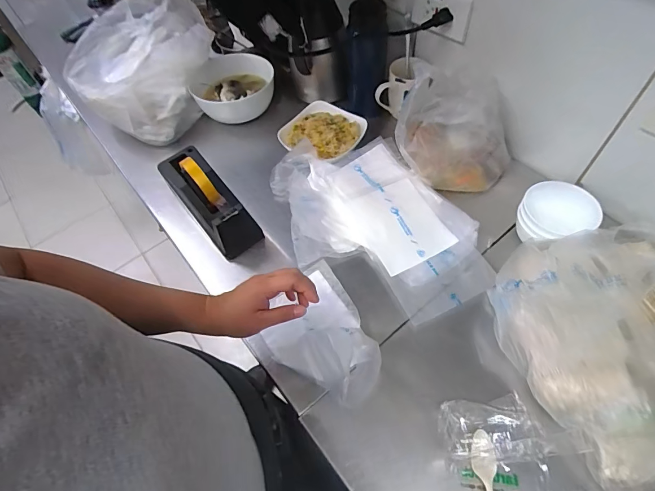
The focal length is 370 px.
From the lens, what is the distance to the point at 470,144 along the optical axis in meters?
0.641

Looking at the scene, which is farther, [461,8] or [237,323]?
[461,8]

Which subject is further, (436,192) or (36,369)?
(436,192)

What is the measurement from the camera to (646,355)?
0.432 meters

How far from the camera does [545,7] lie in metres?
0.593

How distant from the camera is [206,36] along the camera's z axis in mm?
733

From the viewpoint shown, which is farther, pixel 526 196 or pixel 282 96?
pixel 282 96

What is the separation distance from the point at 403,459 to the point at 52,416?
40.2 centimetres

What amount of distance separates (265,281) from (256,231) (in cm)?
21.2

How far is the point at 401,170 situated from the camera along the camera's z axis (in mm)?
687

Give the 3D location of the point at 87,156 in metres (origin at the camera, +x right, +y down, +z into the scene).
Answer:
(-0.890, -0.332, 1.383)

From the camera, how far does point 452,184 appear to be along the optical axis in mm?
667

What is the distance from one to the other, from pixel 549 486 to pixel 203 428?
1.368 feet

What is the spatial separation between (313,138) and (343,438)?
0.514m

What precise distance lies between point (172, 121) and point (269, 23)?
380 mm

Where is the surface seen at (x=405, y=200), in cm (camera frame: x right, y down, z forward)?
(13.8, -7.9, 65.6)

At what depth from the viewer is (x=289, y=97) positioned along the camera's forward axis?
102.7cm

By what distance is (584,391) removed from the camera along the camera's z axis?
43.2cm

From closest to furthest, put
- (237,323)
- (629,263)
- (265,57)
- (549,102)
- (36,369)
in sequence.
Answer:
(36,369)
(237,323)
(629,263)
(549,102)
(265,57)

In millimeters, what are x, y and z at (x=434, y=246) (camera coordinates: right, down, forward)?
(175, 2, 612)

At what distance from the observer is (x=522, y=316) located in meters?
0.468

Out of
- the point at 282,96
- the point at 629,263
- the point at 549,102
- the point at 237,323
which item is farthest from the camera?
the point at 282,96

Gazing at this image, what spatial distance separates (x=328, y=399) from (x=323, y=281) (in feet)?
0.578
